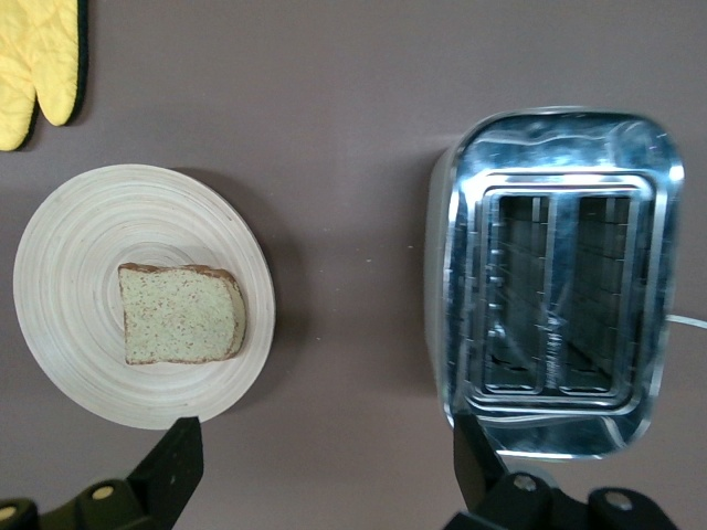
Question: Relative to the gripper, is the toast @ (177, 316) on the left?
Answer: yes

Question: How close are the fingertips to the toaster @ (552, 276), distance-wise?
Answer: Approximately 0.197 m.

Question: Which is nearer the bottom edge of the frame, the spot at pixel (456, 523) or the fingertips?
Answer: The spot at pixel (456, 523) is closer to the bottom edge than the fingertips.

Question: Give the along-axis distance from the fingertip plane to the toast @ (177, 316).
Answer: The toast @ (177, 316): 0.314 m.

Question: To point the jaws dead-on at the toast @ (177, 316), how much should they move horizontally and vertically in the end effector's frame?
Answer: Move the gripper 0.186 m to the left and 0.032 m down.

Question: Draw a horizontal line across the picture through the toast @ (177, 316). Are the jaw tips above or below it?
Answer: The jaw tips appear below the toast @ (177, 316) in the picture.

